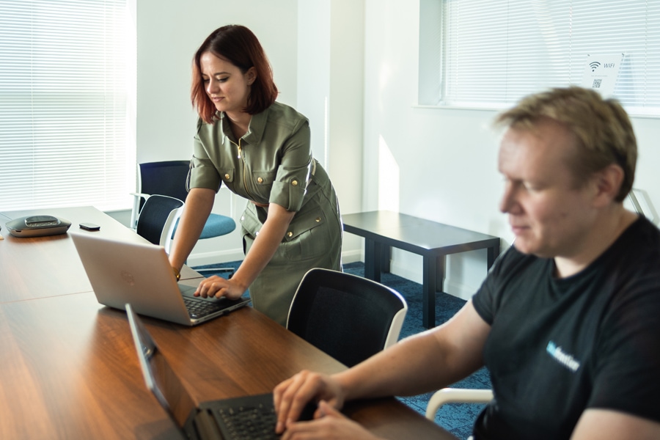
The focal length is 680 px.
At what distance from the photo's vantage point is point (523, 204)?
1134 millimetres

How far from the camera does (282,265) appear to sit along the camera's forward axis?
2547 millimetres

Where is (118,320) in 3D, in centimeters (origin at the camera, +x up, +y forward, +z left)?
(-28, 190, 59)

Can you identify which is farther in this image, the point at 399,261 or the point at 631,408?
the point at 399,261

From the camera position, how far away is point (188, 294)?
202 centimetres

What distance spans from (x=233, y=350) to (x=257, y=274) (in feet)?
1.51

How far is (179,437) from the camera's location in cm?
128

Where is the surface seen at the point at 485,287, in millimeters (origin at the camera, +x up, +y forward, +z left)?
(-140, 1432, -326)

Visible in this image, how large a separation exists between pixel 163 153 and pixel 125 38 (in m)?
0.87

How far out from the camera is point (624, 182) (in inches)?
43.7

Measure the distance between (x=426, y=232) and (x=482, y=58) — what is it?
1195 millimetres

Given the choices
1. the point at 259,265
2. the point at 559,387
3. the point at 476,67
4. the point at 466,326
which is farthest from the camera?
the point at 476,67

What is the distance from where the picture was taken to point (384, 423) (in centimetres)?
129

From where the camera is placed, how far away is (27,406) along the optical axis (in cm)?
139

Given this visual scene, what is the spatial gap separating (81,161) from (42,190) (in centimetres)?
34

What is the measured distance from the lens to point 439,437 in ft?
4.08

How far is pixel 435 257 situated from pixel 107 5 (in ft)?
9.58

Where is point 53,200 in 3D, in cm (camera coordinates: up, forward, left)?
(14, 495, 200)

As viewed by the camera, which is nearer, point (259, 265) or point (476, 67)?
point (259, 265)

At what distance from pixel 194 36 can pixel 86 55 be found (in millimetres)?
773

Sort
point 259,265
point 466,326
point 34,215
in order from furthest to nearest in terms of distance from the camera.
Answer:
1. point 34,215
2. point 259,265
3. point 466,326

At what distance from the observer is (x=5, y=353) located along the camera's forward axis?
5.45 ft

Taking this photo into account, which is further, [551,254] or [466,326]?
[466,326]
